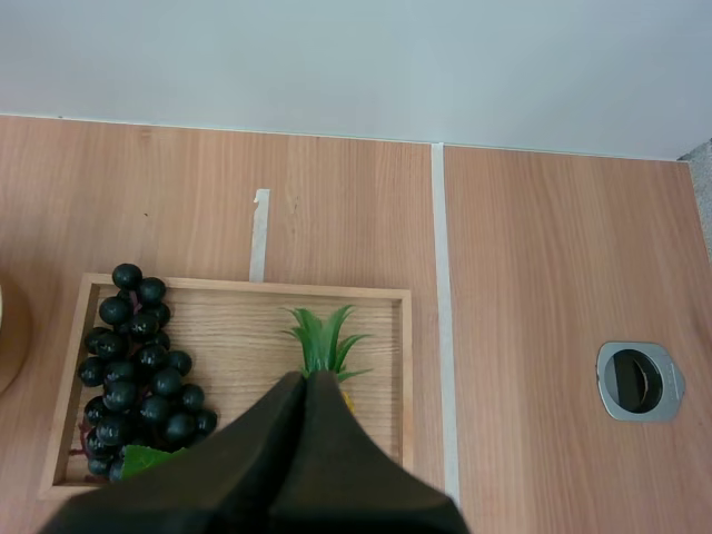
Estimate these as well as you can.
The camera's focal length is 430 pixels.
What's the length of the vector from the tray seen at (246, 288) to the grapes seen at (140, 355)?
Straight-line distance, the tray seen at (246, 288) to the grapes seen at (140, 355): 8.9 cm.

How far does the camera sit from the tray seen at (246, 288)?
The z-distance from the camera to the tray seen at (246, 288) is 34.5 cm.

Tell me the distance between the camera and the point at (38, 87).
Seen from the camera, the point at (38, 87) lies at a depth of 35.4 cm.

